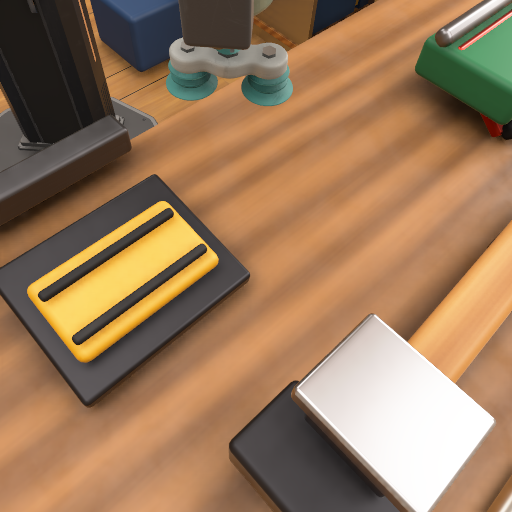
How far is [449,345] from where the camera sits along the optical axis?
1.091 feet

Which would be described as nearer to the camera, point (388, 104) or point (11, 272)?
point (11, 272)

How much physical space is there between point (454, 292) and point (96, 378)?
0.272m

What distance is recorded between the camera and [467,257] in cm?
42.7

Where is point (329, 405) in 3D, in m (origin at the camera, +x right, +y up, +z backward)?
(0.033, -0.068, -0.210)

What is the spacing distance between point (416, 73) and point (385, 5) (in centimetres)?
14.5

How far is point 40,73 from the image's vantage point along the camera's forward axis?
1.005 m

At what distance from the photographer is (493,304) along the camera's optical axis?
34.6 cm

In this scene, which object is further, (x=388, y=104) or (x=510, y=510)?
(x=388, y=104)

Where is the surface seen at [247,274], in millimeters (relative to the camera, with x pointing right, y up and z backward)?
(-7, -15, -384)

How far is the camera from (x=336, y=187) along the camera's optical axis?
1.519ft

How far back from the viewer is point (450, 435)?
0.676 feet

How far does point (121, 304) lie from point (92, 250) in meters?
0.053

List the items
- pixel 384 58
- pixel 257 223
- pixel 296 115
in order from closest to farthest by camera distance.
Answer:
pixel 257 223, pixel 296 115, pixel 384 58

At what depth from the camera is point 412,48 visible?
0.591 meters

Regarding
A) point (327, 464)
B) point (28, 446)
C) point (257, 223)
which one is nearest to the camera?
point (327, 464)

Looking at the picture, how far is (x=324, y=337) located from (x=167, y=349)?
0.126 m

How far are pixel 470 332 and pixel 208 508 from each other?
0.220m

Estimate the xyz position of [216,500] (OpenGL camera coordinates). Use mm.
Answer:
(-27, -164, -313)

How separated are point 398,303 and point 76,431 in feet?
0.892

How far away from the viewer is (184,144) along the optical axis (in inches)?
19.04

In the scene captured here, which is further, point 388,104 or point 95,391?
point 388,104

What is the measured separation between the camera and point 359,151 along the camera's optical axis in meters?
0.491
